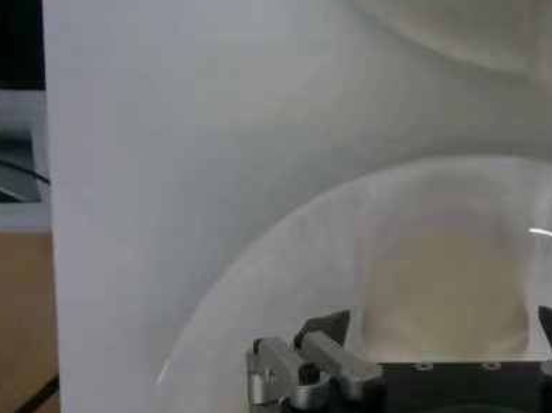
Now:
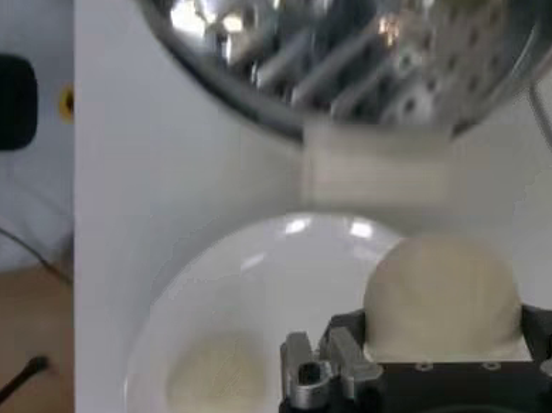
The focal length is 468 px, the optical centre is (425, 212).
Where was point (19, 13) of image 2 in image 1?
out of view
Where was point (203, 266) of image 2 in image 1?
[273, 256]
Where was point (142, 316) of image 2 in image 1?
[172, 338]
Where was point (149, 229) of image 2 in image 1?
[179, 184]
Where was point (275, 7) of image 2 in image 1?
out of view
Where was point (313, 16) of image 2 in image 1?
out of view
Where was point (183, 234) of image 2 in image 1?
[238, 193]
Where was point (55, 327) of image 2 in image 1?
hidden
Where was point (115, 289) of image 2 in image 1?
[125, 290]
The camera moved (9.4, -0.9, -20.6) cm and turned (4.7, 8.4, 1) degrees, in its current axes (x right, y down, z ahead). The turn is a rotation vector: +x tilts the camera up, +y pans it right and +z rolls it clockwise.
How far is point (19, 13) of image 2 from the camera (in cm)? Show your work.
In image 1: out of view, so can't triangulate
Depth by eye ~ 82.9 cm
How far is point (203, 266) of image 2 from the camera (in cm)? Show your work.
In image 1: (273, 256)
Lens distortion: small
Without the rotation = (273, 256) rotated by (-4.7, -8.4, -1) degrees = (192, 303)
Parallax in y = 303 - 266 = 37 px
Pixels from centre = 303 - 212 = 91 px
Depth = (focal length * move down - pixels from centre * move ahead) / parallax = (468 * (-0.9) - 91 * (-20.6)) / 37 = (-421.2 - (-1874.6)) / 37 = 1453.4 / 37 = 39.3 cm
